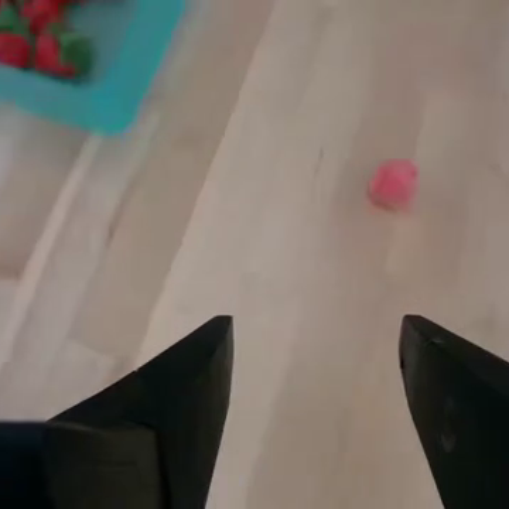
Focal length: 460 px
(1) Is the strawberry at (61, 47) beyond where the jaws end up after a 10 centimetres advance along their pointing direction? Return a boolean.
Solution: true
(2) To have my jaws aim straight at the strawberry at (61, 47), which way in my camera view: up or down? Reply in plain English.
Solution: Nudge it up.
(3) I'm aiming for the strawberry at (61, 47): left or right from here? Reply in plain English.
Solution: Left!
